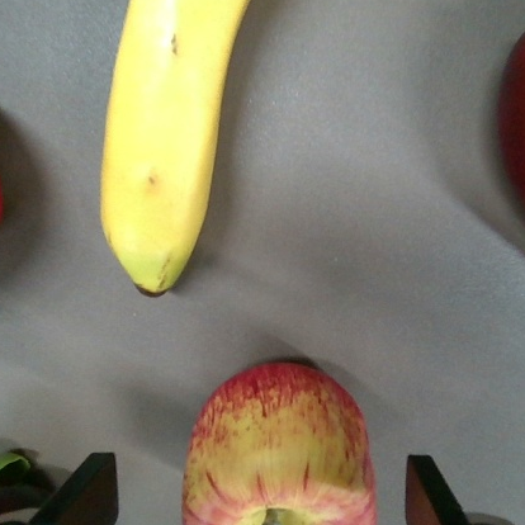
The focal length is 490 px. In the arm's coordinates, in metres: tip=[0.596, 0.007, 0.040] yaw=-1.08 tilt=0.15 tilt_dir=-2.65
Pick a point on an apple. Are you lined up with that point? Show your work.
Apple: at (278, 473)
Where the gripper would land: (261, 481)
Gap right in the image ≈ 0.006 m
Gap up in the image ≈ 0.014 m
Image right, in the arm's axes = (cos(yaw), sin(yaw)) = (cos(-1.08), sin(-1.08)) = (0.471, -0.882)
Image up, in the arm's axes = (-sin(yaw), cos(yaw)) = (0.882, 0.471)
Move = gap right · image right + gap up · image up = 0.006 · (0.471, -0.882) + 0.014 · (0.882, 0.471) = (0.015, 0.001) m
New position = tip + move = (0.596, 0.007) + (0.015, 0.001) = (0.611, 0.008) m
Length of the move = √(0.015² + 0.001²) = 0.015 m
Lined up (within 0.02 m)? 0.015 < 0.02, so yes
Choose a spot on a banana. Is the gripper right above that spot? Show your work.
Banana: at (164, 127)
Where the gripper would land: (261, 481)
Gap right in the image ≈ -0.025 m
Gap up in the image ≈ 0.114 m
Image right, in the arm's axes = (cos(yaw), sin(yaw)) = (cos(-1.08), sin(-1.08)) = (0.471, -0.882)
Image up, in the arm's axes = (-sin(yaw), cos(yaw)) = (0.882, 0.471)
Move = gap right · image right + gap up · image up = -0.025 · (0.471, -0.882) + 0.114 · (0.882, 0.471) = (0.089, 0.076) m
New position = tip + move = (0.596, 0.007) + (0.089, 0.076) = (0.685, 0.083) m
Length of the move = √(0.089² + 0.076²) = 0.117 m
Lined up (within 0.02 m)? 0.117 ≥ 0.02, so no
